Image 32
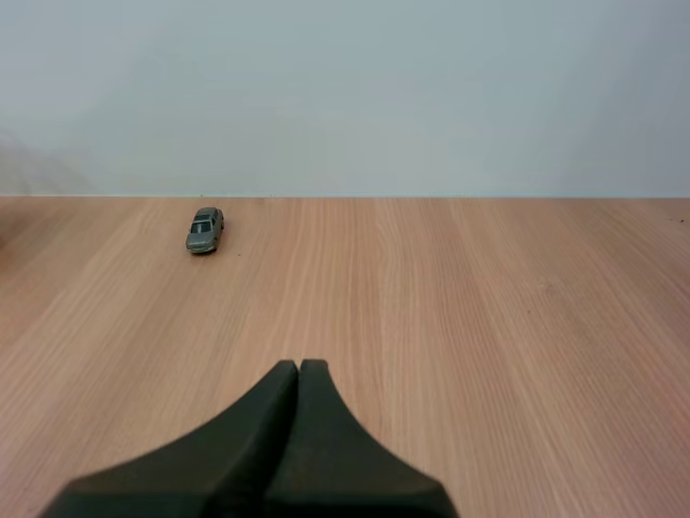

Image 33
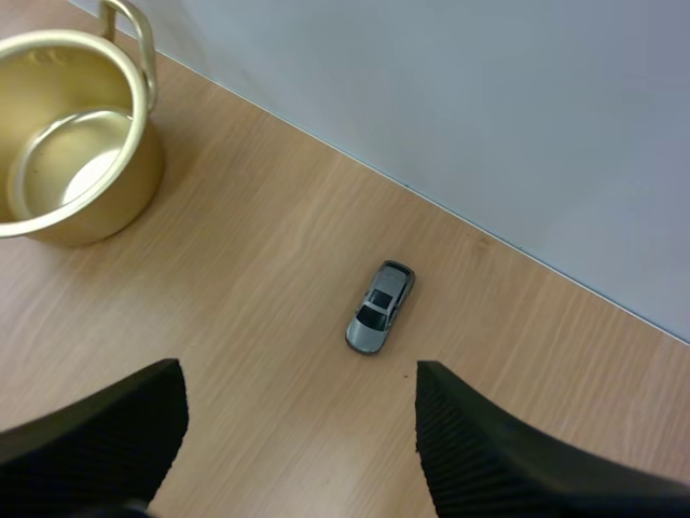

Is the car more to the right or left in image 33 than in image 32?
right
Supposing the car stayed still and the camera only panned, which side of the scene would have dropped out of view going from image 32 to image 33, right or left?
right
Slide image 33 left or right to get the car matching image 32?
left
